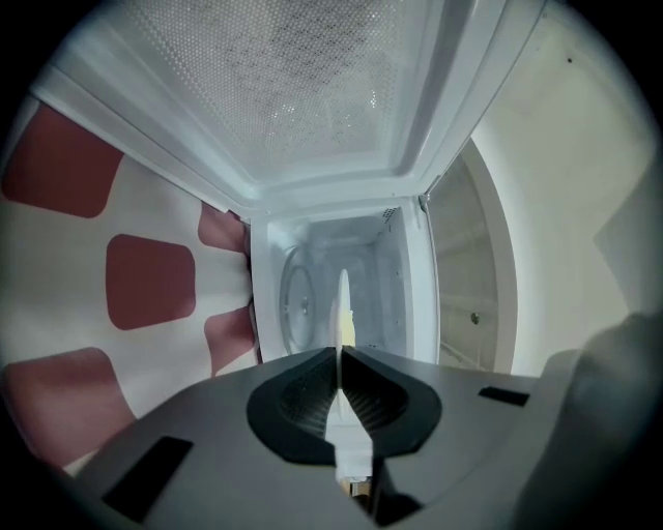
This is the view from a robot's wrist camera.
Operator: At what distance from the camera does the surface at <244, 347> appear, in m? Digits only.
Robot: 0.186
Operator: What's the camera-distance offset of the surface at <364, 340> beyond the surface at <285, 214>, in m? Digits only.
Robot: 0.224
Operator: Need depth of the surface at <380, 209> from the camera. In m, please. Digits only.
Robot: 0.188
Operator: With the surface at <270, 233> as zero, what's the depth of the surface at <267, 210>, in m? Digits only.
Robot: -0.028
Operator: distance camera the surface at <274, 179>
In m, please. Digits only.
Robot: 0.133
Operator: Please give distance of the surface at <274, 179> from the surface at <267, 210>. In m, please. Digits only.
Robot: 0.051
